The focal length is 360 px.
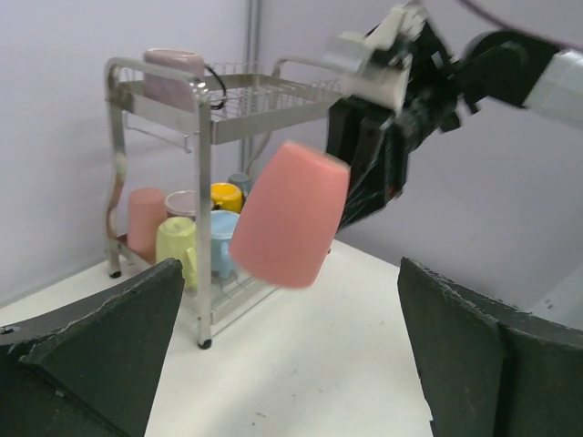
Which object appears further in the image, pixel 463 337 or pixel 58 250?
pixel 58 250

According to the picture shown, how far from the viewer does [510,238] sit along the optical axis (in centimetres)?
71.5

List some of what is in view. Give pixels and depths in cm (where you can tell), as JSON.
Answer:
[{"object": "pale yellow-green cup", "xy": [178, 245], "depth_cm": 59.7}, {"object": "light blue cup", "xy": [223, 241]}, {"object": "yellow cup", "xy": [227, 195], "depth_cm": 78.0}]

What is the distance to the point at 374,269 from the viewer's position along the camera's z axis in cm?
82.9

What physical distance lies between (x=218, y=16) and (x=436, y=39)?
631 millimetres

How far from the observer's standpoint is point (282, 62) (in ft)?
2.50

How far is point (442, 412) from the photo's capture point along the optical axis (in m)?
0.10

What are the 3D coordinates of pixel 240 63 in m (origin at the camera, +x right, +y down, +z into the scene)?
(-0.129, -0.403, 0.901)

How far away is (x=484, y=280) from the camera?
2.547ft

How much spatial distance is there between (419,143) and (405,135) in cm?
6.2

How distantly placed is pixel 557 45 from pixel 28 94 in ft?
2.28

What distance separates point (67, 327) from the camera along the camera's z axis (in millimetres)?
76

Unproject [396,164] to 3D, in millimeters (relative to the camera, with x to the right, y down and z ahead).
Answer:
(99, -54, 336)

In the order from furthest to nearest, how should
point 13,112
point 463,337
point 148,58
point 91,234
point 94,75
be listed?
point 91,234 > point 94,75 > point 13,112 > point 148,58 > point 463,337

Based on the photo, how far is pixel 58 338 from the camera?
2.75 inches

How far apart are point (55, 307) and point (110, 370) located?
0.66 m

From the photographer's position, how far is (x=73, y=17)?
1.876 ft

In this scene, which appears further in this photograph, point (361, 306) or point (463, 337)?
point (361, 306)
